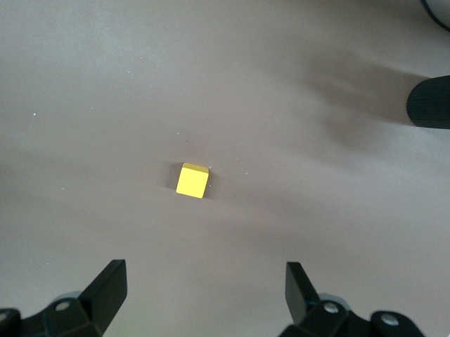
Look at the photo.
Q1. Report the horizontal and vertical correction that brings the gripper in line with the yellow block.
A1. Left 47mm, up 1mm.

Q2. How far does the yellow block lie from the point of view of this shot?
A2. 492mm.

